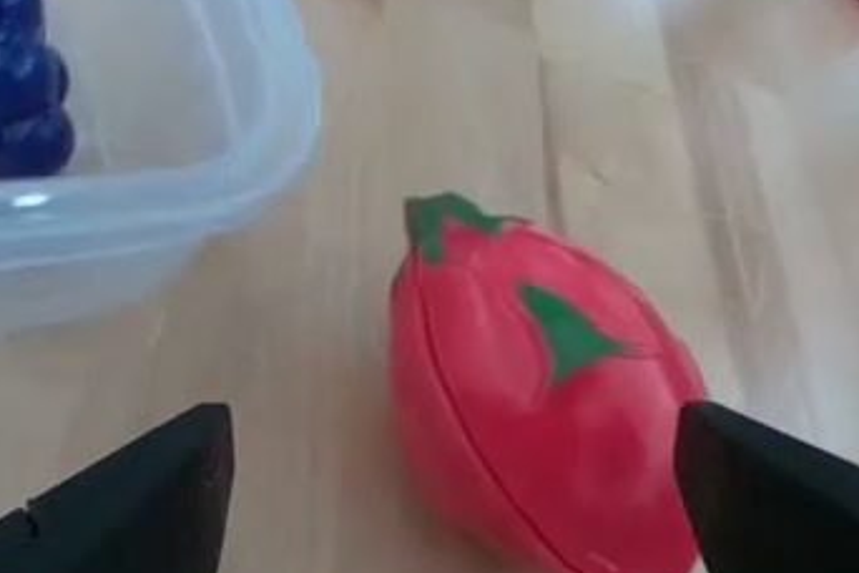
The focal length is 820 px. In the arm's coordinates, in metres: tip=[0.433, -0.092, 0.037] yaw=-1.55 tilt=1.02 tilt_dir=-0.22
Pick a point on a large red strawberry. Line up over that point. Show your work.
Large red strawberry: at (546, 436)
Spot straight below the gripper: (359, 549)
Offset right in the picture ≈ 0.015 m
Offset up in the picture ≈ 0.006 m
Picture right, in the arm's axes = (cos(yaw), sin(yaw)) = (cos(-1.55), sin(-1.55)) = (0.021, -1.000)
Picture up, in the arm's axes = (-sin(yaw), cos(yaw)) = (1.000, 0.021)
Move = offset right * picture right + offset up * picture up = 0.015 * (0.021, -1.000) + 0.006 * (1.000, 0.021) = (0.006, -0.015) m
New position = tip + move = (0.433, -0.092) + (0.006, -0.015) = (0.439, -0.107) m
Length of the move = sqrt(0.006^2 + (-0.015)^2) = 0.016 m
Lined up already (within 0.02 m)? 0.016 < 0.02, so yes
